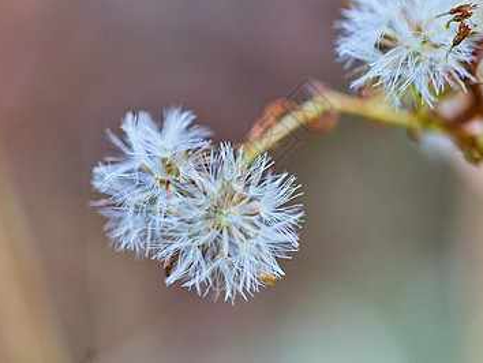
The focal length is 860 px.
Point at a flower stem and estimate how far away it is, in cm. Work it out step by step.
Pixel: (339, 107)
Endpoints: (243, 145), (441, 126)
Span in pixels = √((441 − 243)² + (145 − 126)²) = 199 px
Real span ≈ 2.0 cm
Distance from the camera = focal length × real span / span in pixels = 860 × 2.0 / 199 = 8.6 cm
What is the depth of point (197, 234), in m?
0.072
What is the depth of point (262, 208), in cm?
7.2
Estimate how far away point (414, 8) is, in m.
0.074
